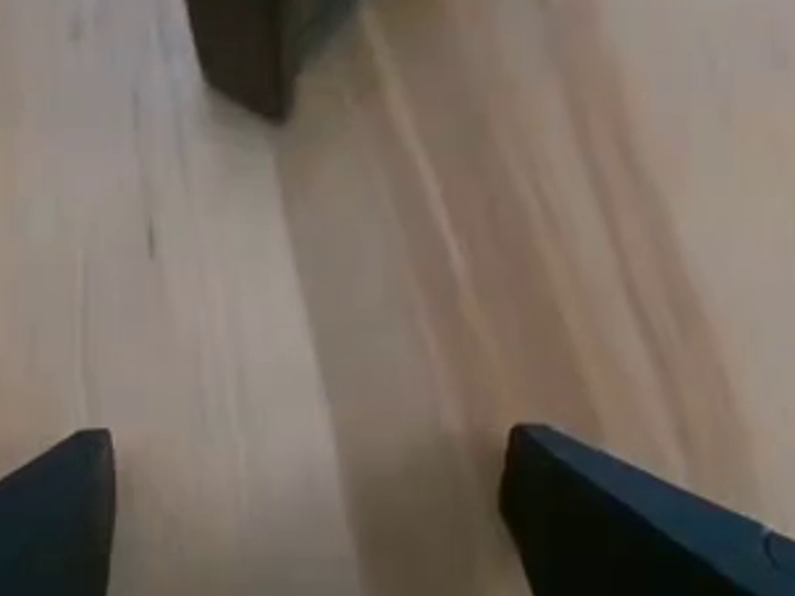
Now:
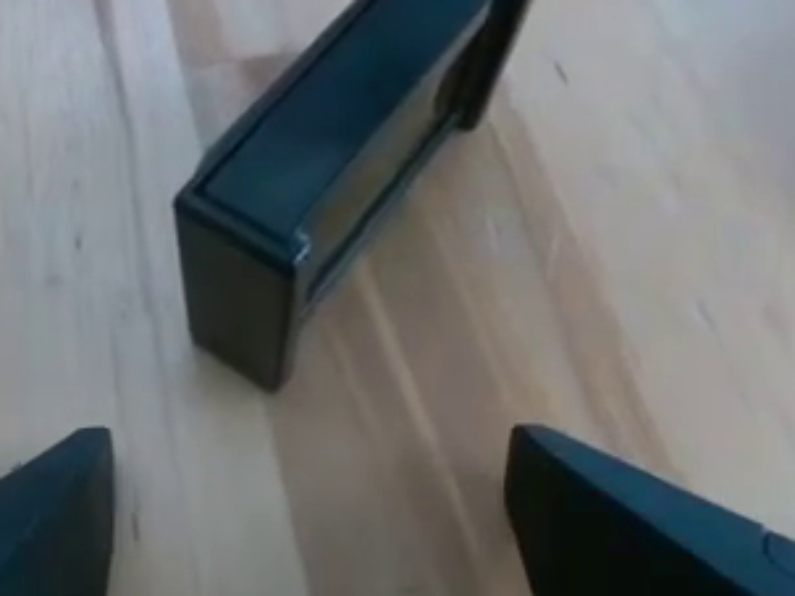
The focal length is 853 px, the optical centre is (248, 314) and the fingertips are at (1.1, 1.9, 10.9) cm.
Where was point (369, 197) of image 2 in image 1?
out of view
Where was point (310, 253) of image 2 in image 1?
out of view
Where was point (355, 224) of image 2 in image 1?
out of view
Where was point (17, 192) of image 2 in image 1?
out of view
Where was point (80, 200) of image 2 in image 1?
out of view
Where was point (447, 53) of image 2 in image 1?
out of view
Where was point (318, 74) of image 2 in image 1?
out of view
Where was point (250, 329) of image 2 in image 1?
[249, 58]
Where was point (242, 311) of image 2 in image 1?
[240, 39]
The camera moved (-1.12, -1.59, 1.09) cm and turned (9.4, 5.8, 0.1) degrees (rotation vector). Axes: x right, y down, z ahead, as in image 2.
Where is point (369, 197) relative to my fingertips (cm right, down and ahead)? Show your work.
In image 1: out of view, so can't triangulate
Depth ≈ 10.8 cm
Right of the camera = (x − centre x) × depth / focal length = (369 − 248) × 10.8 / 853 = 1.5 cm
Down from the camera = (y − centre y) × depth / focal length = (197 − 314) × 10.8 / 853 = -1.5 cm
Offset = (right, down, depth) − fingertips = (1.5, -1.5, 10.8) − (1.1, 1.9, 10.9) = (0.4, -3.4, -0.1) cm
If I closed now, would that point be between the fingertips? no
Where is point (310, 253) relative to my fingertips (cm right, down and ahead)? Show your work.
In image 1: out of view, so can't triangulate
Depth ≈ 9.1 cm
Right of the camera = (x − centre x) × depth / focal length = (310 − 248) × 9.1 / 853 = 0.7 cm
Down from the camera = (y − centre y) × depth / focal length = (253 − 314) × 9.1 / 853 = -0.7 cm
Offset = (right, down, depth) − fingertips = (0.7, -0.7, 9.1) − (1.1, 1.9, 10.9) = (-0.4, -2.6, -1.8) cm
If I closed now, would that point be between the fingertips? no
